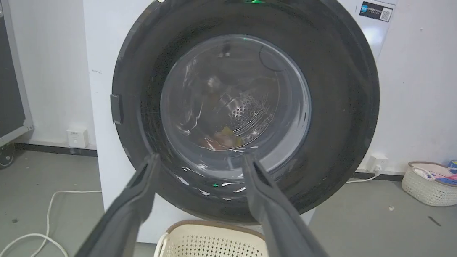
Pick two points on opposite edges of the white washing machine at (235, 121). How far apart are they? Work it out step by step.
Actual span ~ 57.8 cm
Endpoints: (94, 121), (376, 121)
Apparent span = 376 - 94 = 282 px
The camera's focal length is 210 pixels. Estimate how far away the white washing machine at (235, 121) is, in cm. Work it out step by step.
Depth = focal length * actual span / apparent span = 210 * 57.8 / 282 = 43.0 cm
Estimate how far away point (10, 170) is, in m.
0.963
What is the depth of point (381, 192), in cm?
108.8
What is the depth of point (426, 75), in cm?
94.5
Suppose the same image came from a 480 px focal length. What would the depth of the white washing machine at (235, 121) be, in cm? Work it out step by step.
Depth = focal length * actual span / apparent span = 480 * 57.8 / 282 = 98.4 cm
